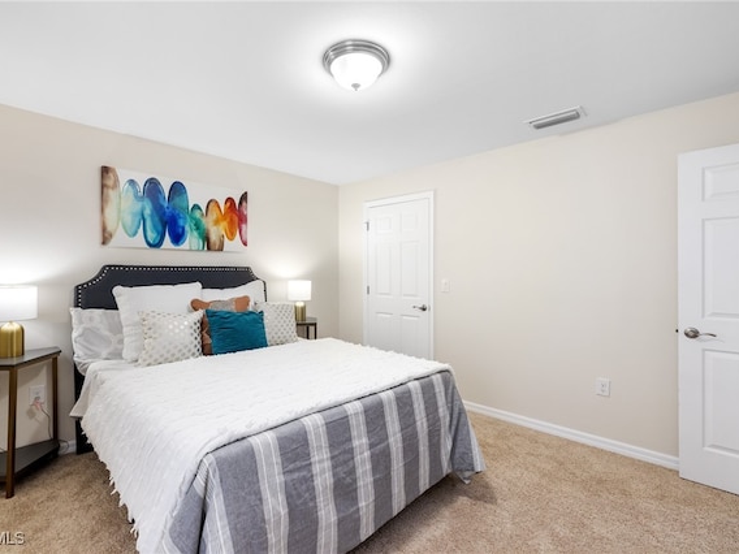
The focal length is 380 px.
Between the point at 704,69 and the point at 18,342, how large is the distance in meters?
4.18

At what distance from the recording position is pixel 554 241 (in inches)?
120

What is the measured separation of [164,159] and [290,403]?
8.22ft

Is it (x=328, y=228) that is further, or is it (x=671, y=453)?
(x=328, y=228)

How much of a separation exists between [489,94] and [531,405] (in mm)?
2404

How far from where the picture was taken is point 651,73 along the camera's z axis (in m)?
2.12

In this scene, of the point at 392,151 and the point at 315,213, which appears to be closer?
the point at 392,151

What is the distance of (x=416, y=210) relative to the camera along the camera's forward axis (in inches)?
153

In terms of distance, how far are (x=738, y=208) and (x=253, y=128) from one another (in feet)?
10.2

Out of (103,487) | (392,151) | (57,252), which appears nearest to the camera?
(103,487)

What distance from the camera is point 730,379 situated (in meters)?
2.30

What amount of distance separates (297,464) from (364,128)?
2291 mm

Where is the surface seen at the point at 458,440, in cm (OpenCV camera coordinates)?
(52, 96, 225)

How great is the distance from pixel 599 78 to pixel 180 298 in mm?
3100

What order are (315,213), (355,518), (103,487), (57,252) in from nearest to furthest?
1. (355,518)
2. (103,487)
3. (57,252)
4. (315,213)

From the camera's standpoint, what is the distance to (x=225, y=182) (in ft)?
11.5

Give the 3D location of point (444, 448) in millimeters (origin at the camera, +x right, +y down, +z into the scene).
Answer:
(417, 967, 2155)

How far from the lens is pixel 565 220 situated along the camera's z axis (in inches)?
118

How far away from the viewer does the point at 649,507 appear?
2107 mm

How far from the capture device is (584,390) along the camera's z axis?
292 cm

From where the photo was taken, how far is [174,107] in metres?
2.39

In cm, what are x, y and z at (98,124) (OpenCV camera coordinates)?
(-198, -111, 265)

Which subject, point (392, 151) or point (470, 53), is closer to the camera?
point (470, 53)
